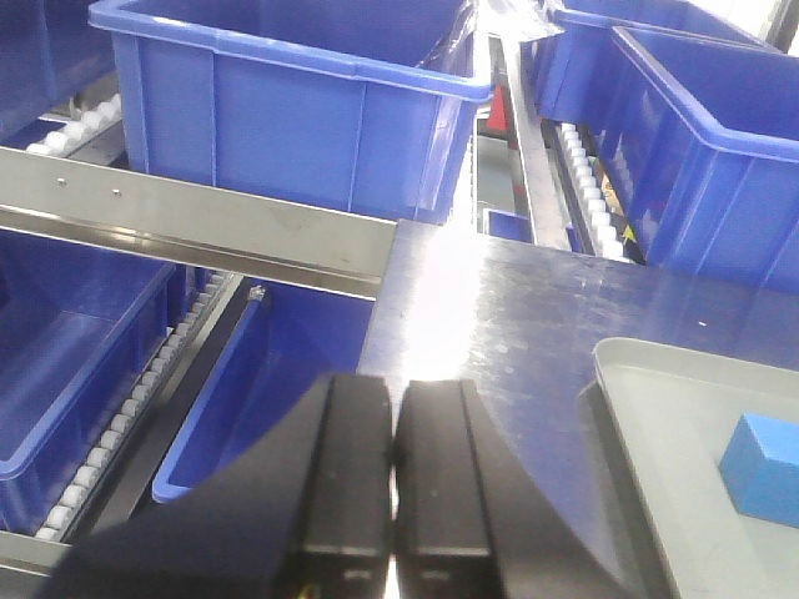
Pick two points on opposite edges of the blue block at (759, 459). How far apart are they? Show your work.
Physical size ≈ 4.7 cm
Edges: (759, 416), (759, 517)
Size in the image = 517 − 416 = 101 px
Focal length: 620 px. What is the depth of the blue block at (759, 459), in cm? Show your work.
Depth = focal length × physical size ÷ size in the image = 620 × 4.7 ÷ 101 = 28.9 cm
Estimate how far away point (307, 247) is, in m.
0.63
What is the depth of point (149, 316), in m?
1.14
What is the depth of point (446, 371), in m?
0.38
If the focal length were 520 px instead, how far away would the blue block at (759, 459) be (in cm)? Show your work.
Depth = focal length × physical size ÷ size in the image = 520 × 4.7 ÷ 101 = 24.2 cm
